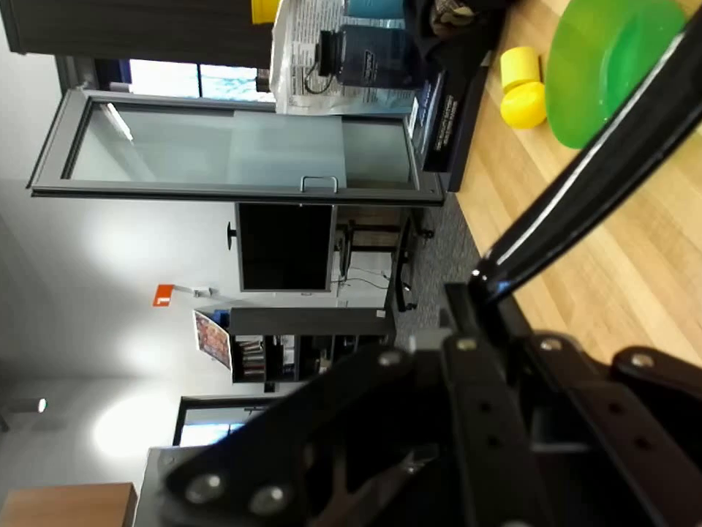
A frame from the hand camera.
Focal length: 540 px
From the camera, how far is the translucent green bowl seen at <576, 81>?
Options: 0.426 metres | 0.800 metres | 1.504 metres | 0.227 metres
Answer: 0.426 metres
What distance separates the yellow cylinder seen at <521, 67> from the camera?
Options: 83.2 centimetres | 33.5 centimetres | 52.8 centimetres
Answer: 52.8 centimetres
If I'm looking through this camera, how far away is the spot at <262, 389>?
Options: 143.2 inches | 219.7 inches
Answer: 219.7 inches
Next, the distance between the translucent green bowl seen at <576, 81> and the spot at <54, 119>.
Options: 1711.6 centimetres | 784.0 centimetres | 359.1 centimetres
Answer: 359.1 centimetres
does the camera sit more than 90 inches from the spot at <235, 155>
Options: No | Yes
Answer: Yes
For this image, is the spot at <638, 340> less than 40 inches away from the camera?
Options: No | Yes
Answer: Yes
